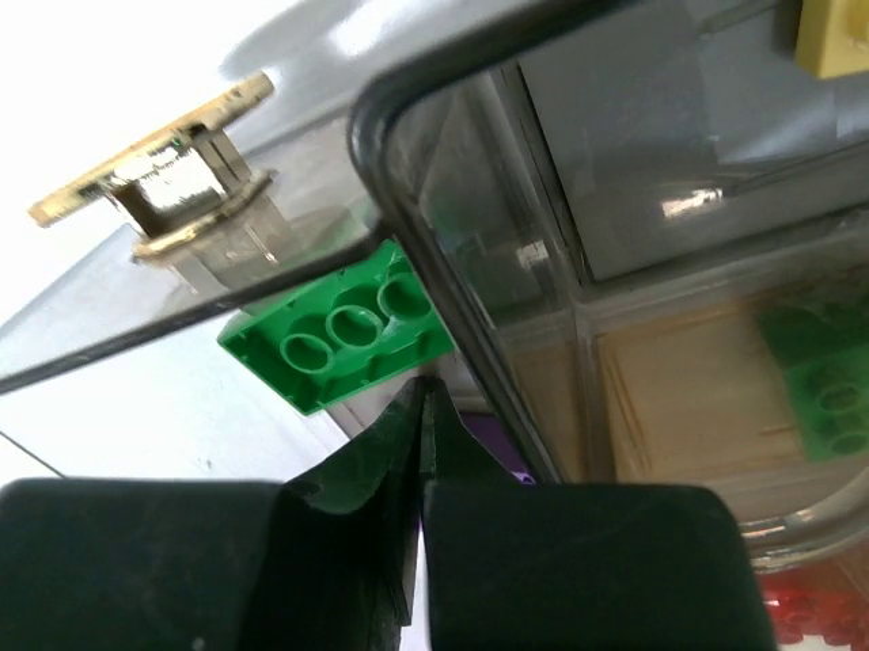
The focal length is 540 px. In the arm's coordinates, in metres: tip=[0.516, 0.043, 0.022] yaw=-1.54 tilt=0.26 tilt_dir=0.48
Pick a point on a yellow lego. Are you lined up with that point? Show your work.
Yellow lego: pixel (834, 26)
Going straight down, the gripper lands at: (428, 375)
Error right in the picture ~ 0.068 m
Error up in the picture ~ 0.092 m
Picture right, in the arm's axes = (cos(yaw), sin(yaw)) = (cos(-1.54), sin(-1.54)) = (0.031, -1.000)
Picture up, in the arm's axes = (-sin(yaw), cos(yaw)) = (1.000, 0.031)
Move = error right * picture right + error up * picture up = 0.068 * (0.031, -1.000) + 0.092 * (1.000, 0.031) = (0.094, -0.065) m
New position = tip + move = (0.516, 0.043) + (0.094, -0.065) = (0.610, -0.022) m
Distance to move = sqrt(0.094**2 + (-0.065)**2) = 0.114 m
Lined up (within 0.02 m)? 0.114 >= 0.02, so no
